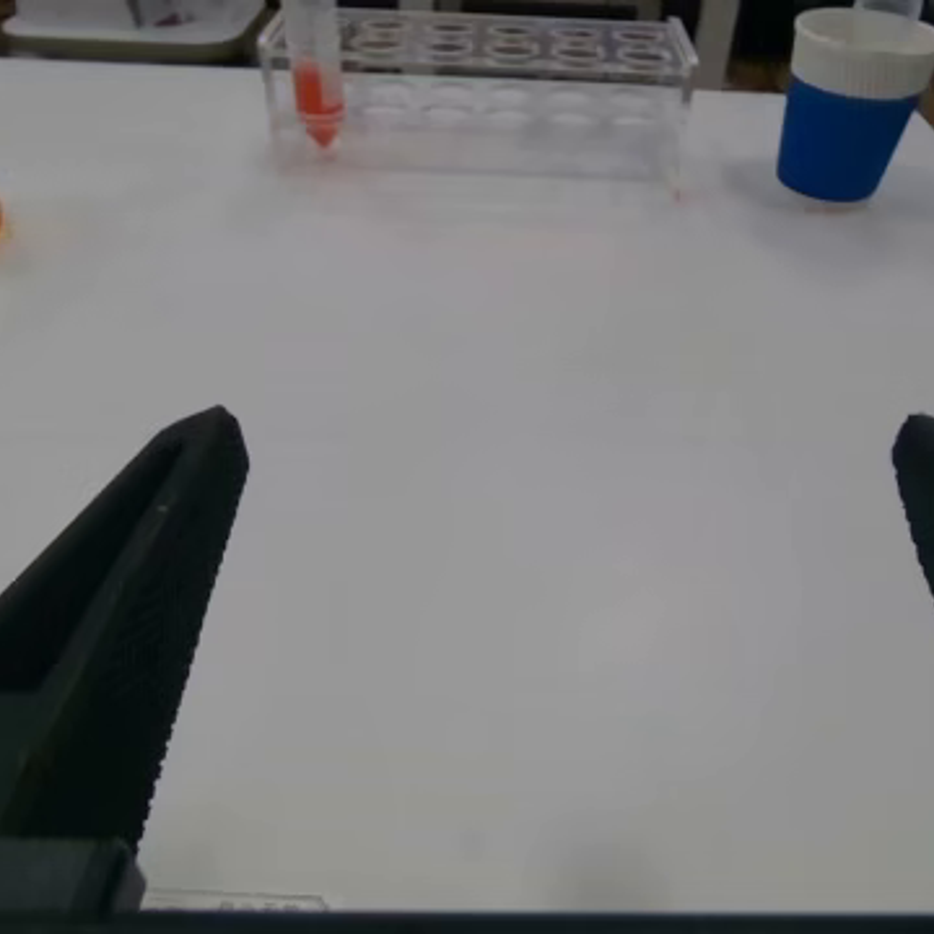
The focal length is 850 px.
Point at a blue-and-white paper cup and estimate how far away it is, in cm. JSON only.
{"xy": [862, 53], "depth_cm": 42.8}
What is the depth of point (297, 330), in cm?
38.9
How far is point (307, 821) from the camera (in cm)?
22.7
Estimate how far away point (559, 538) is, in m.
0.30
